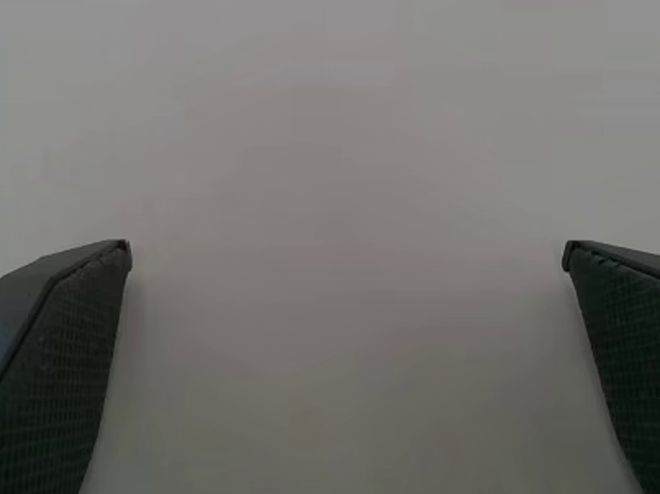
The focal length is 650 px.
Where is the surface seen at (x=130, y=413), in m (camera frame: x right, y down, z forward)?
(-0.028, 0.024, 0.091)

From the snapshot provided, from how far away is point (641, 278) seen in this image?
0.274 ft

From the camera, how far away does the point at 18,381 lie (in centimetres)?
6.2

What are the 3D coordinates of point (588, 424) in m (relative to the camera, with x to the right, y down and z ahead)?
(0.037, 0.026, 0.096)

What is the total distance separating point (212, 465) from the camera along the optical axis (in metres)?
0.09

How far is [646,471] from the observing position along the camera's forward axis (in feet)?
0.27

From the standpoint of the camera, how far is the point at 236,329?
10.0 cm

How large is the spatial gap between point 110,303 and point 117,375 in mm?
13

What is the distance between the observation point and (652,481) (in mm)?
80

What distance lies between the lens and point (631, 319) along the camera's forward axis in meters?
0.09

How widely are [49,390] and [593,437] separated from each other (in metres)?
0.07

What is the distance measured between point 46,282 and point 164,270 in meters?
0.04

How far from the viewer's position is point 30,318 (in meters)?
0.07

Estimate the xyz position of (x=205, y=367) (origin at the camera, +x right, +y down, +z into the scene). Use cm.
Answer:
(-1.9, 1.8, 9.6)

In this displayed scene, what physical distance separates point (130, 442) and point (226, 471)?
1.4cm

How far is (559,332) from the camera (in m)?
0.10
